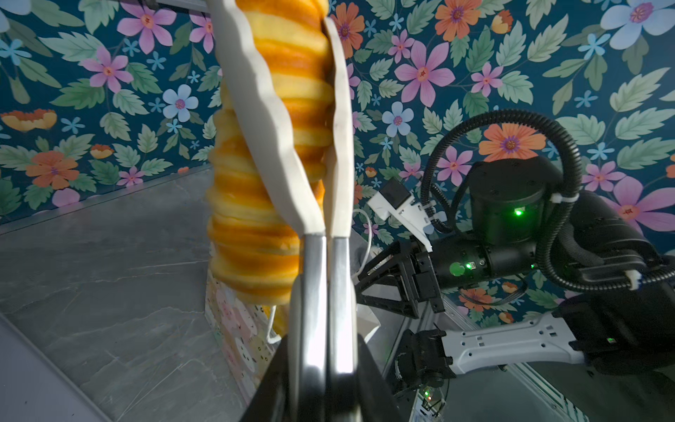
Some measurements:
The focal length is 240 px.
distance from camera to pixel x=533, y=299	63.8 cm
pixel x=135, y=395 distance to camera	36.3 cm
pixel x=316, y=332 depth	6.6 cm
d(pixel x=135, y=395, pixel x=544, y=84)	90.1 cm
closer to camera (pixel x=544, y=84 vs pixel x=50, y=33)	pixel x=50, y=33
pixel x=145, y=408 vs pixel x=567, y=145 farther	pixel x=145, y=408
direct distance pixel x=316, y=332–pixel x=50, y=33	57.5 cm
